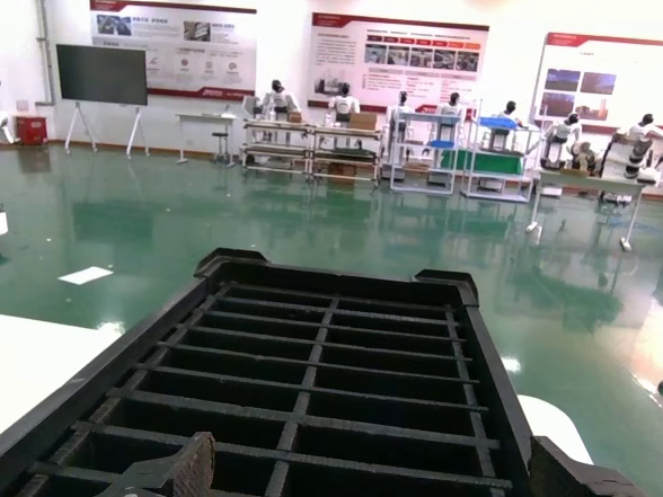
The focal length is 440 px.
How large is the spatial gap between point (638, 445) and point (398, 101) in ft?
19.095

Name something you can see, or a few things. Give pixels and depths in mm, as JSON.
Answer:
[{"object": "container", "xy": [318, 372], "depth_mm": 401}]

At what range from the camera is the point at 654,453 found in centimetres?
153.1

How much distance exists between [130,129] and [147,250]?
182.17 inches

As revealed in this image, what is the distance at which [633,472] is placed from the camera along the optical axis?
4.693ft

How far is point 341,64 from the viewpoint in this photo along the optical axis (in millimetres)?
6595

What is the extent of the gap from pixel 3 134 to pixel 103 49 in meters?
4.509

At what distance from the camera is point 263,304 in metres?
0.521

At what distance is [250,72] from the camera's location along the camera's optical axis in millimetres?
6758

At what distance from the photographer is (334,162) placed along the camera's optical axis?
6497 millimetres

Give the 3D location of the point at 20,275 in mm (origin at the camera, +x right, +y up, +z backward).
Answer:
(-1851, -162, -2657)

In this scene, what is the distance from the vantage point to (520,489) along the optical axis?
0.267m

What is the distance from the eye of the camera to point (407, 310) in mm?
540

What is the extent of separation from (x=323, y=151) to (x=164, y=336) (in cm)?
618.1

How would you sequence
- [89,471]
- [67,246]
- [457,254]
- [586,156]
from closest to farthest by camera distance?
[89,471], [67,246], [457,254], [586,156]

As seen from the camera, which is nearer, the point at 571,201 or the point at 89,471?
the point at 89,471

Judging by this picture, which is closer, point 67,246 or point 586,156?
point 67,246

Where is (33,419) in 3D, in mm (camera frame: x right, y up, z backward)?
(-189, -108, -280)
